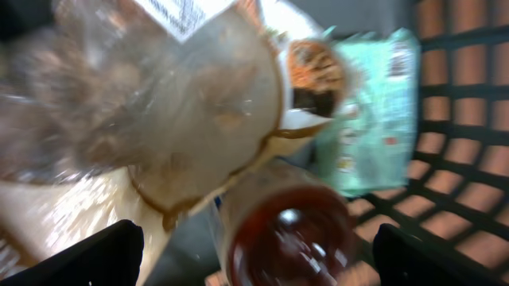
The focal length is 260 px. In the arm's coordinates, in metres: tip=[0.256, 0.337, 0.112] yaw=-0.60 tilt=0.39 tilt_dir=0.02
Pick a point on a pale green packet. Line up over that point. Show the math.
Pale green packet: at (364, 142)
Going straight down, the gripper lands at: (241, 215)
Error right in the picture: about 0.102 m
Error up in the picture: about 0.014 m
Picture right, in the arm's axes = (cos(yaw), sin(yaw)) = (cos(-0.60), sin(-0.60)) = (0.825, -0.565)
Picture up, in the arm's axes = (-sin(yaw), cos(yaw)) = (0.565, 0.825)
Move = error right * picture right + error up * picture up = 0.102 * (0.825, -0.565) + 0.014 * (0.565, 0.825) = (0.092, -0.046) m
Goal = tip + move = (0.256, 0.337) + (0.092, -0.046) = (0.348, 0.291) m
Length of the move = sqrt(0.092^2 + (-0.046)^2) = 0.103 m
Lined up before moving (within 0.02 m)? 0.103 >= 0.02, so no
